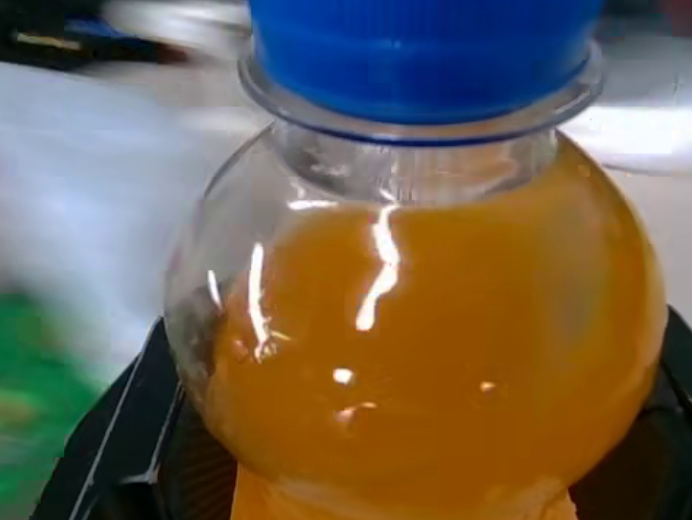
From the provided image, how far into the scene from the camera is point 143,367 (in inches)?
2.73

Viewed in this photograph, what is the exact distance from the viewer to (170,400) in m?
0.064

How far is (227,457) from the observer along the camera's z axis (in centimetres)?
7.0

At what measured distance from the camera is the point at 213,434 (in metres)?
0.066

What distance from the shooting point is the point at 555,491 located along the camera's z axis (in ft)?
0.219

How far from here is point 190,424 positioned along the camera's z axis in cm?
6.4

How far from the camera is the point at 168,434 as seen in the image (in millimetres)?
61
